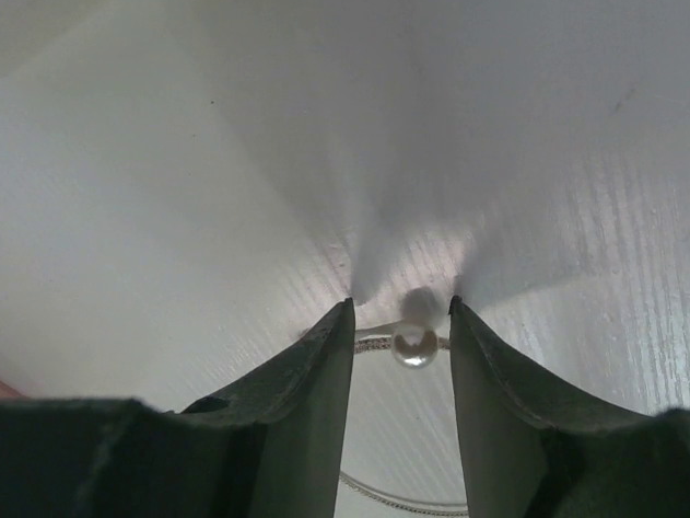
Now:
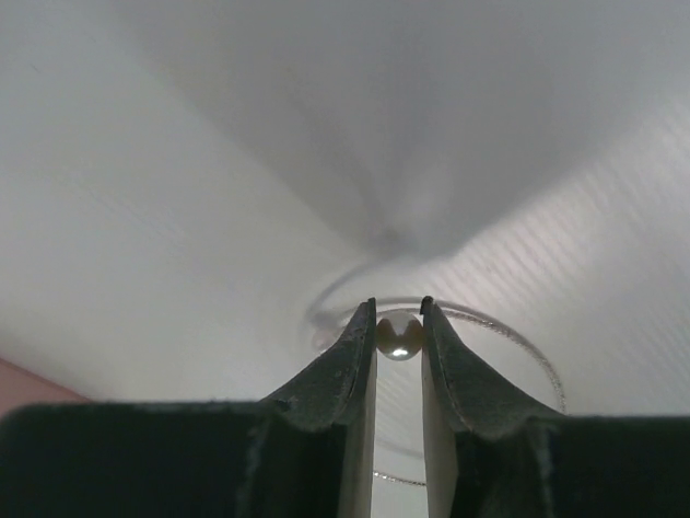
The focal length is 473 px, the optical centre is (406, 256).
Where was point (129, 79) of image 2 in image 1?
[333, 168]
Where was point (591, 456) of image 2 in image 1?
on the gripper
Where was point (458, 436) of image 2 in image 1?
on the gripper
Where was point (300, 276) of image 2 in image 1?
[393, 378]
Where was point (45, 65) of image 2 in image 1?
[234, 112]
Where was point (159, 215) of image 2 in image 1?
[271, 282]
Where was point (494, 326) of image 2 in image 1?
hidden
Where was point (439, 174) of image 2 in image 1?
[589, 353]
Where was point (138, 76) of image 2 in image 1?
[346, 170]
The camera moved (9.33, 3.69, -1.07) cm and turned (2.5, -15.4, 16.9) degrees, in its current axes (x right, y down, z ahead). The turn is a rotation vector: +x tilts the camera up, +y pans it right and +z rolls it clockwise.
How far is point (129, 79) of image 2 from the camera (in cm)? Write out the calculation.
Match in image 1: (333, 168)
Lens distortion: small
Corrected for the turn = (333, 168) rotated by (-2.5, 15.4, -16.9) degrees = (440, 196)
Parallax in x = 440 - 129 = 311 px
Pixels from centre = 440 - 406 = 34 px
Depth = (focal length × move right - pixels from centre × move ahead) / parallax = (473 × 9.33 - 34 × (-1.07)) / 311 = (4413.09 - (-36.38)) / 311 = 4449.47 / 311 = 14.3 cm
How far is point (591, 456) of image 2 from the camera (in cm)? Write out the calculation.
Match in image 1: it moves with the camera, so can't triangulate
Depth ≈ 3.1 cm
